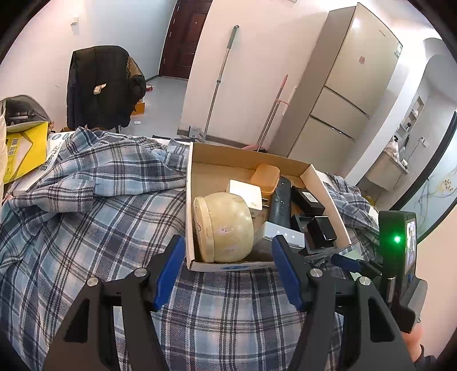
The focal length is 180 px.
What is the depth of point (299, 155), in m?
1.305
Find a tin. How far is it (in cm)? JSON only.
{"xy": [226, 225], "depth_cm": 14.7}
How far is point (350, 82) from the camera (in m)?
0.811
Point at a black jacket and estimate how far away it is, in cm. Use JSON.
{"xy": [103, 86], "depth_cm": 80.3}
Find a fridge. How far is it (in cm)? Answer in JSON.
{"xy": [351, 86], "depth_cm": 82.5}
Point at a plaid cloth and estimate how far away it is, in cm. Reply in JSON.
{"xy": [86, 217], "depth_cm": 17.0}
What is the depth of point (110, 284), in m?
0.063
